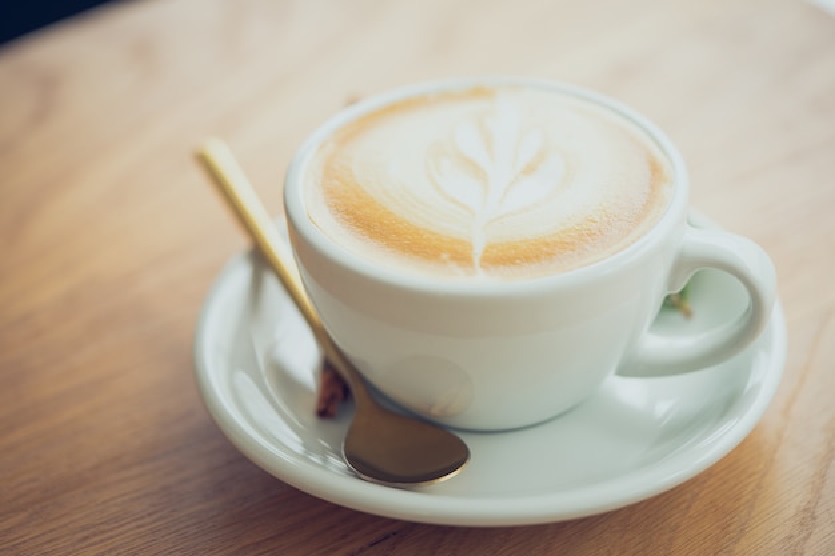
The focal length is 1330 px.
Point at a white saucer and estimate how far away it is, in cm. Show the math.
Position in the image: (507, 462)
Endpoints: (203, 394), (747, 434)
Apparent span = sqrt((747 - 203)^2 + (434 - 394)^2) = 545 px
True span ≈ 13.6 cm
Depth = focal length * true span / apparent span = 1330 * 13.6 / 545 = 33.2 cm
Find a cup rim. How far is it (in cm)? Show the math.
Position in the image: (480, 284)
Endpoints: (284, 200), (688, 188)
Apparent span = sqrt((688 - 284)^2 + (200 - 188)^2) = 404 px
True span ≈ 9.6 cm
Depth = focal length * true span / apparent span = 1330 * 9.6 / 404 = 31.6 cm
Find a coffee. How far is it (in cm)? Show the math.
Position in the image: (488, 184)
Endpoints: (307, 187), (670, 179)
Apparent span = sqrt((670 - 307)^2 + (187 - 179)^2) = 363 px
True span ≈ 9.1 cm
Depth = focal length * true span / apparent span = 1330 * 9.1 / 363 = 33.3 cm
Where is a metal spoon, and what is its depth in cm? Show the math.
Position in the image: (371, 422)
Endpoints: (206, 142), (424, 483)
Apparent span = sqrt((424 - 206)^2 + (483 - 142)^2) = 405 px
True span ≈ 10.2 cm
Depth = focal length * true span / apparent span = 1330 * 10.2 / 405 = 33.5 cm
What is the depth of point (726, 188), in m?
0.42
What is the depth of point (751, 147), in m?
0.44
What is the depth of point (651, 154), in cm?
34.0
